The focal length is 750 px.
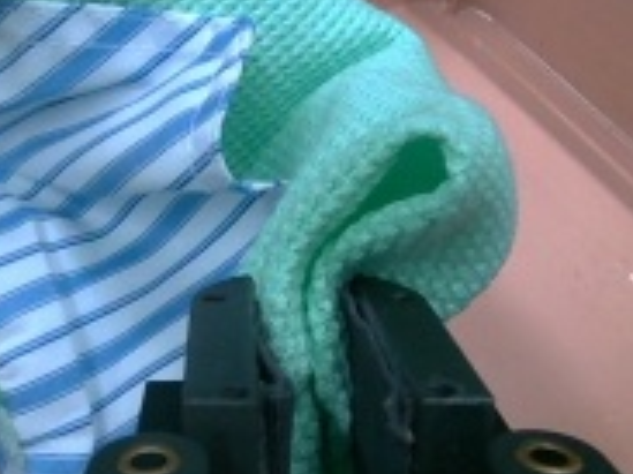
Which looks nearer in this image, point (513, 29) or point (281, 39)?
point (281, 39)

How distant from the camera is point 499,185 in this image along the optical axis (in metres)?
0.098

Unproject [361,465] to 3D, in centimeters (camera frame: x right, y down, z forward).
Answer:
(0.5, 2.6, 8.6)

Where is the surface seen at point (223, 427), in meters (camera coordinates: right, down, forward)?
(-0.009, 0.018, 0.070)

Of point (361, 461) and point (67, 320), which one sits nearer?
point (361, 461)

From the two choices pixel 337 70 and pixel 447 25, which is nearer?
pixel 337 70

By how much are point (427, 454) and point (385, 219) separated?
0.033 m

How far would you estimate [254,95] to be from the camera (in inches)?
4.90

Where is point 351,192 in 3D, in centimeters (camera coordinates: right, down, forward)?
(0.4, -0.5, 9.4)

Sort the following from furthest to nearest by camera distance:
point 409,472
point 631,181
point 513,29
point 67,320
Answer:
point 513,29
point 631,181
point 67,320
point 409,472

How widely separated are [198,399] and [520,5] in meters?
0.240

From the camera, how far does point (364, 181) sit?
94mm

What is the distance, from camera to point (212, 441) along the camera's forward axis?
7.0 centimetres

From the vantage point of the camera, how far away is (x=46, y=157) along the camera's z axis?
12.7 centimetres

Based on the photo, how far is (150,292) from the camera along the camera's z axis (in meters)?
0.118

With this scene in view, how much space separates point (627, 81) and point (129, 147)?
0.604 feet

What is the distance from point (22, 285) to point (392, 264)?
0.185ft

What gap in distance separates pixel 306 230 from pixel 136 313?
0.124ft

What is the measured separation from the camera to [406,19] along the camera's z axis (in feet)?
0.945

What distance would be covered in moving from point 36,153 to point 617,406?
0.543 ft

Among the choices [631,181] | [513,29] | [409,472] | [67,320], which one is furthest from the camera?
[513,29]

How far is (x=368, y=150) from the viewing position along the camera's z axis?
0.094m

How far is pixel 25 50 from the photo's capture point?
0.125 m
